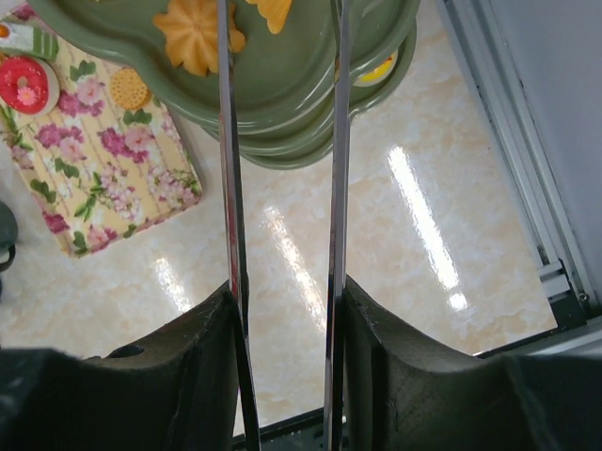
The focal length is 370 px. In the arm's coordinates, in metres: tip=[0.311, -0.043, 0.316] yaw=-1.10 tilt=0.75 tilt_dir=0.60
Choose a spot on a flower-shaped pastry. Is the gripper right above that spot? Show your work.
Flower-shaped pastry: pixel (189, 23)
Spot straight below the gripper: (325, 214)
Offset right in the picture ~ -0.056 m
Offset up in the picture ~ 0.115 m
Picture right, in the arm's axes = (cos(yaw), sin(yaw)) = (cos(-1.10), sin(-1.10)) = (0.454, -0.891)
Picture up, in the arm's axes = (-sin(yaw), cos(yaw)) = (0.891, 0.454)
Move = offset right * picture right + offset up * picture up = -0.056 * (0.454, -0.891) + 0.115 * (0.891, 0.454) = (0.077, 0.102) m
New position = tip + move = (0.311, -0.043) + (0.077, 0.102) = (0.388, 0.059) m
Distance to move = sqrt(0.077**2 + 0.102**2) = 0.128 m
Lined up (within 0.02 m)? 0.128 >= 0.02, so no
